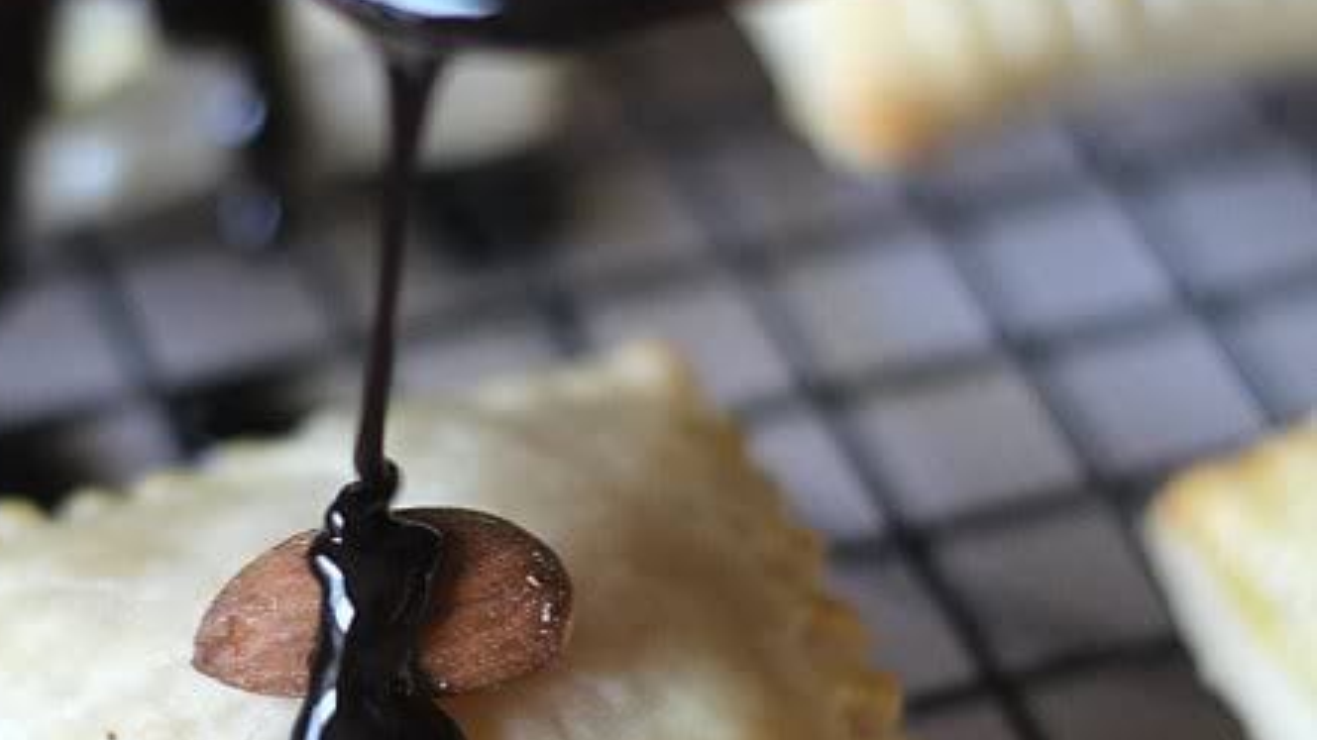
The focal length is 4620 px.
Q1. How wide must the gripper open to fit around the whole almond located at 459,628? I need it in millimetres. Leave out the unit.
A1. 11

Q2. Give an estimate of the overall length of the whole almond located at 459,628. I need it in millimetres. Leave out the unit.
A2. 23

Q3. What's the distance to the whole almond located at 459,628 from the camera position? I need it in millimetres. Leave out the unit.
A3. 278

